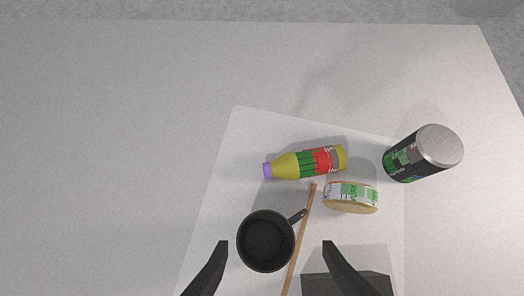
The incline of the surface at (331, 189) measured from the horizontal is 62°.
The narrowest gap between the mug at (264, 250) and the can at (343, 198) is 4 centimetres.
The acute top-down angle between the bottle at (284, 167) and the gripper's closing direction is 11°.
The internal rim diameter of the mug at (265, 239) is 7 centimetres.
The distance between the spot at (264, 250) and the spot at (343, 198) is 15 centimetres.
